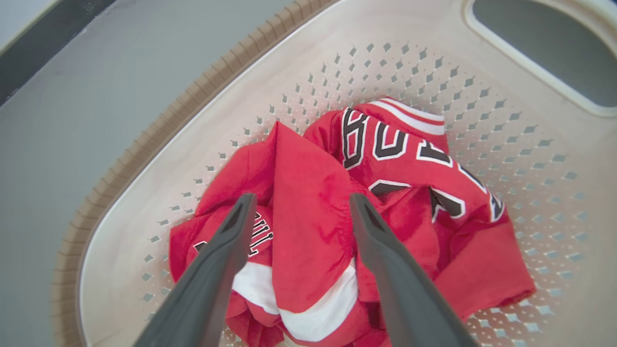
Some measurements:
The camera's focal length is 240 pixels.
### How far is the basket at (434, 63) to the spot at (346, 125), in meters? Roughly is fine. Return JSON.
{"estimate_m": 0.08}

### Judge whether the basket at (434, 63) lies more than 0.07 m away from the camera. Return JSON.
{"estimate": true}

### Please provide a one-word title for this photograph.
Laundry

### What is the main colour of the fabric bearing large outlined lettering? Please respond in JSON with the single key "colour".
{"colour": "red"}

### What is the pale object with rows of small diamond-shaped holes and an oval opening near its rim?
It is a plastic basket.

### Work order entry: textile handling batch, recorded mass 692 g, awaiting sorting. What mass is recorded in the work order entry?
The recorded mass is 692 g.

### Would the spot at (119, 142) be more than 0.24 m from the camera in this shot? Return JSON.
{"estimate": true}

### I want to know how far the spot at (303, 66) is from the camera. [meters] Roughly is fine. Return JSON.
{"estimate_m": 0.19}

